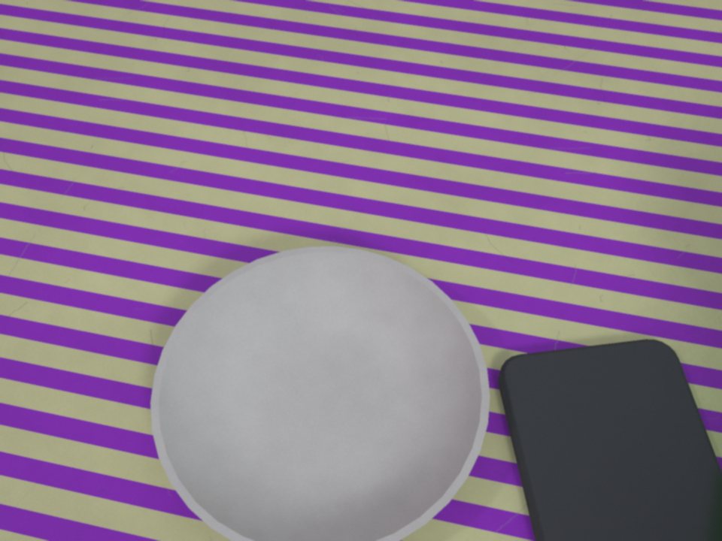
what depth is the spot at (447,25) at
Answer in a sentence.
Answer:
Measured from the camera, the spot at (447,25) is 43.7 cm away.
How far is the bowl at (320,400) from me, looking through this camera? Answer in a sentence.
Answer:
From the viewpoint of this photo, the bowl at (320,400) is 31.3 cm away.
What's the depth of the spot at (638,392) in this frame? Answer in a sentence.
Answer:
The distance from the camera to the spot at (638,392) comes out to 30.9 cm.
distance camera the spot at (414,445)
Answer in a sentence.
Answer:
The spot at (414,445) appears at a camera distance of 30.1 cm.
What is the Euclidean distance between the spot at (712,224) and the bowl at (320,400)? Answer in a sentence.
Answer:
The vector from the spot at (712,224) to the bowl at (320,400) has a length of 19.9 cm.
Find the real distance, not the image one, between the spot at (665,200) and the spot at (394,410). Answer in a sentence.
Answer:
Taking depth into account, the spot at (665,200) and the spot at (394,410) are 16.8 cm apart.
How far from the camera would you say the spot at (712,224) is? Answer in a sentence.
Answer:
In this image, the depth of the spot at (712,224) is roughly 36.1 cm.
